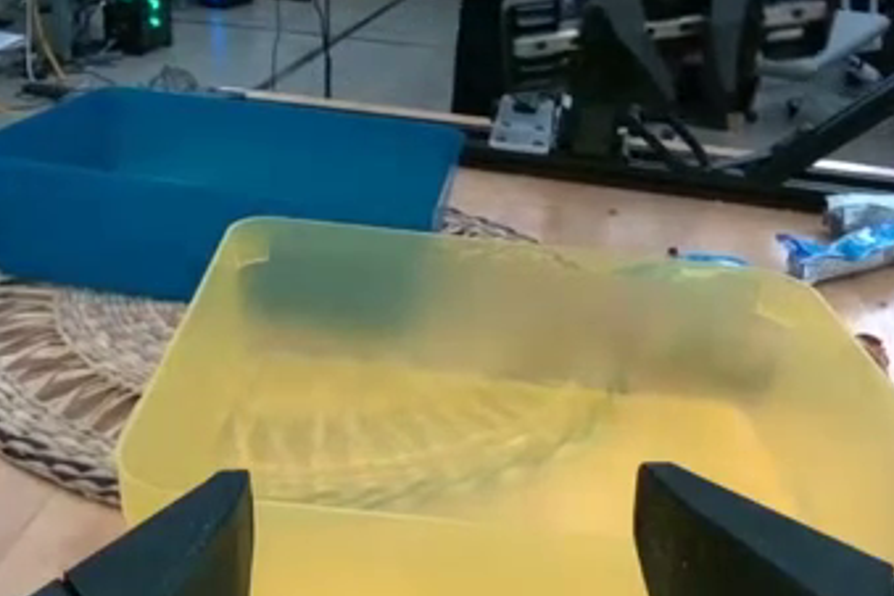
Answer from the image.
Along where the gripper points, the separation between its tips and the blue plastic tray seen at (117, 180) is 0.332 metres.
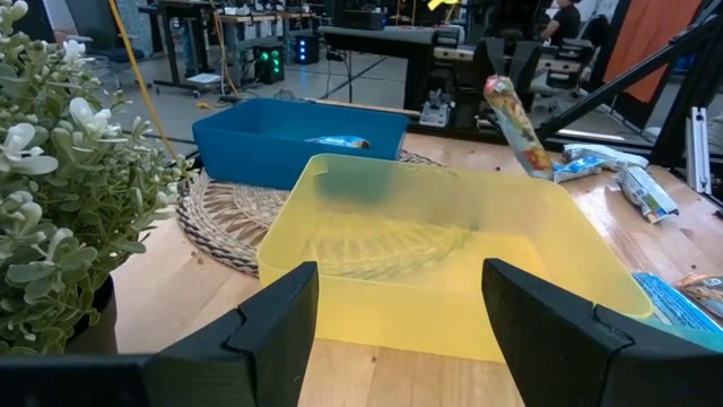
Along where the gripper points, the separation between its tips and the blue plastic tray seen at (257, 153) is 0.339 metres.
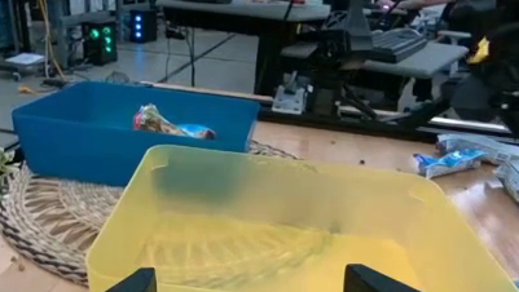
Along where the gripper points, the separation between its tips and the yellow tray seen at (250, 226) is 0.283 metres.
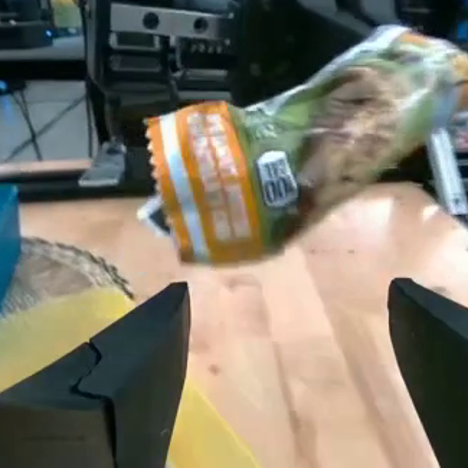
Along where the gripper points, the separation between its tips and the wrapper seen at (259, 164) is 0.015 metres.
